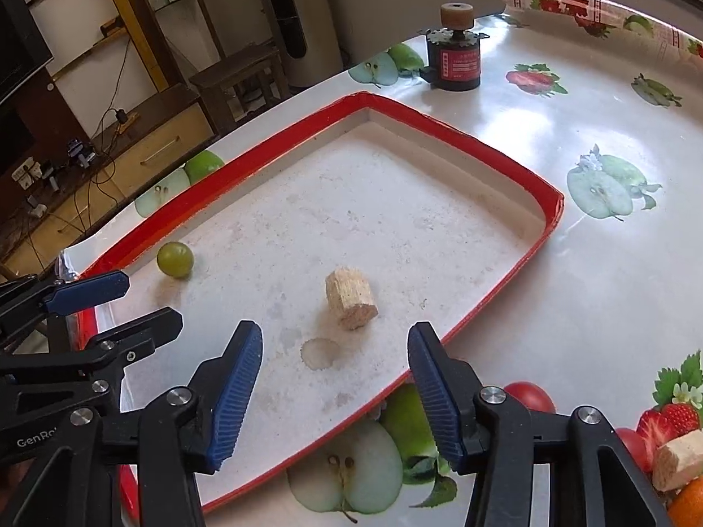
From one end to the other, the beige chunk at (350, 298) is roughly 3.4 cm.
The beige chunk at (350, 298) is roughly 2.3 cm across.
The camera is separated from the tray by 25.6 cm.
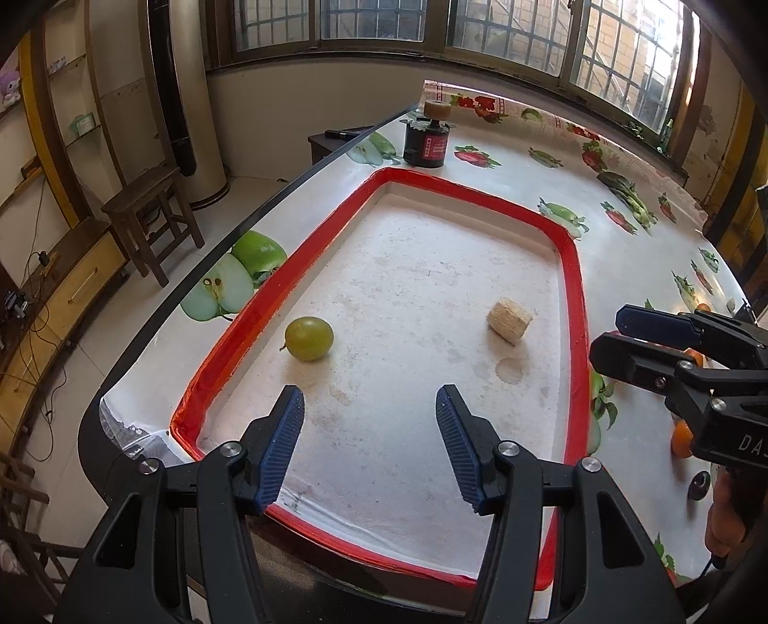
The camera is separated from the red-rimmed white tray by 23.1 cm.
